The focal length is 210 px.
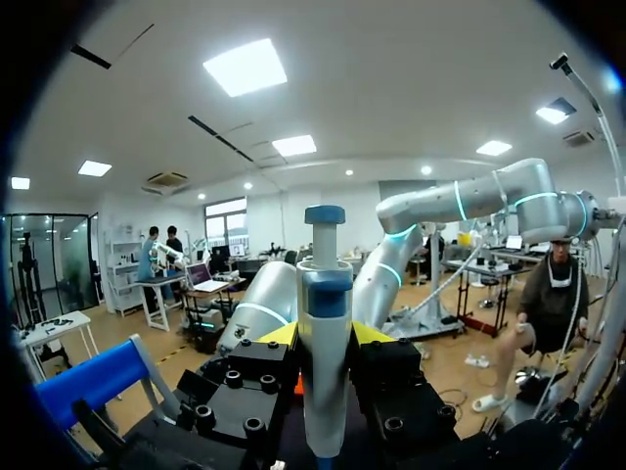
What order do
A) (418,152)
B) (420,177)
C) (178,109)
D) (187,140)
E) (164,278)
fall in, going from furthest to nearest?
(420,177) → (418,152) → (164,278) → (187,140) → (178,109)

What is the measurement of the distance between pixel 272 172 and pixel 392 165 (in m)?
2.505

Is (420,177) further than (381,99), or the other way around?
(420,177)

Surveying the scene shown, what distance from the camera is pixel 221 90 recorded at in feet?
4.542

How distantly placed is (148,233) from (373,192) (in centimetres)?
578.5

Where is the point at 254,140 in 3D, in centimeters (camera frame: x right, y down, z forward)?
(-98.7, -150.3, 261.1)

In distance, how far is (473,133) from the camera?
233.9 cm

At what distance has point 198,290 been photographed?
178.2cm

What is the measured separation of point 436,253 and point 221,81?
2.830 metres

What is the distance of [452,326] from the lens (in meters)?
1.844

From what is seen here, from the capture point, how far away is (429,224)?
2.059 m

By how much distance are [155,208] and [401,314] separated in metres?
5.604

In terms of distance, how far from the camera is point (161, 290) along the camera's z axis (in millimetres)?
3642

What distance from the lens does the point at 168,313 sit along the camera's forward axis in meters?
2.878

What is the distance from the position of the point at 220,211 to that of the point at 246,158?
3021 millimetres

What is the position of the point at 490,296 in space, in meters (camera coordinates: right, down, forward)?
(2.659, 0.817, 2.442)

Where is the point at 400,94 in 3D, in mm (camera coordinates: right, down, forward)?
(849, -1655, 1731)

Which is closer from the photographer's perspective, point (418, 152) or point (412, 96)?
point (412, 96)

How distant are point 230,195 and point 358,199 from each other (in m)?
3.439

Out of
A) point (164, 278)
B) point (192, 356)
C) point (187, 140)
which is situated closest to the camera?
point (192, 356)

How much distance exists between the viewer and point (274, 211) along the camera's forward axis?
546.7cm

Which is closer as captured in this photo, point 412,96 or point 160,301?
point 412,96

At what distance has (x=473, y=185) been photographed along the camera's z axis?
1.208 ft
